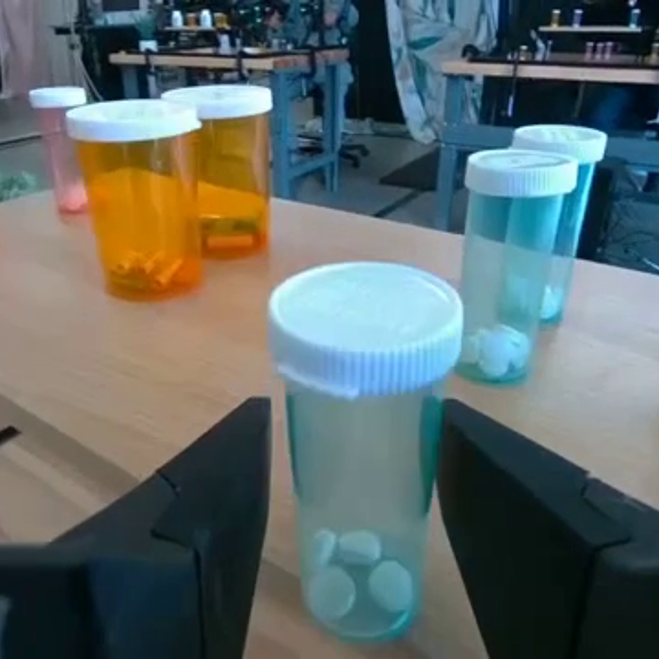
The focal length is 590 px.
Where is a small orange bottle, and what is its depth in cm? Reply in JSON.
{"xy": [130, 134], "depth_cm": 19.9}
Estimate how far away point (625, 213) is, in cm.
303.6
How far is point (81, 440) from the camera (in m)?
0.145
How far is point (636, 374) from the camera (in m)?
0.176
